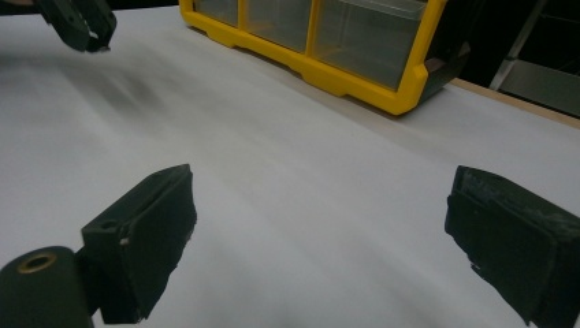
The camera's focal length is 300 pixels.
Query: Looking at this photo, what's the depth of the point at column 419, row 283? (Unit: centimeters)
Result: 15.7 centimeters
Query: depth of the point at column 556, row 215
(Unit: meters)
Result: 0.064 meters
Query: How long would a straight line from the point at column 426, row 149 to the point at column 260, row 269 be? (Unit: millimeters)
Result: 184 millimeters
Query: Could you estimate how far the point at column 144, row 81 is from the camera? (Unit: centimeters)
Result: 31.6 centimeters
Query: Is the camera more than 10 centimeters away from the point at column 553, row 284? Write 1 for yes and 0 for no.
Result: 0
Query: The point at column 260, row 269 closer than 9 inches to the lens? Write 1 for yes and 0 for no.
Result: 1
